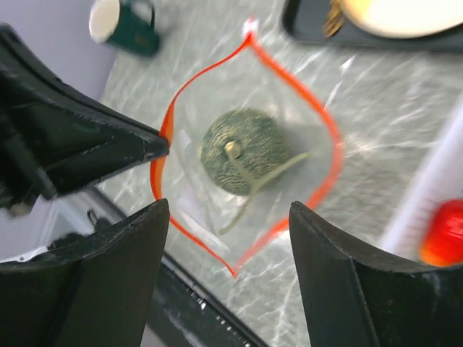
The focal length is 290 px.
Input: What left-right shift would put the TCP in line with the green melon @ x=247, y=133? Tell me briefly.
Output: Just about 0.016 m to the right.
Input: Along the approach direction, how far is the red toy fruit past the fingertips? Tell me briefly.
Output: Looks like 0.046 m.
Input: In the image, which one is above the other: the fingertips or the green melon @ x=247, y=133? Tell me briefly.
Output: The green melon @ x=247, y=133 appears above the fingertips in the image.
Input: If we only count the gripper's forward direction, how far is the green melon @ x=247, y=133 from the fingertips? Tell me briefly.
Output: About 0.189 m.
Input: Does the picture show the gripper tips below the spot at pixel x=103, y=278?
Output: No.
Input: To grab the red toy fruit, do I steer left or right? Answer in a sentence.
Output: The answer is right.
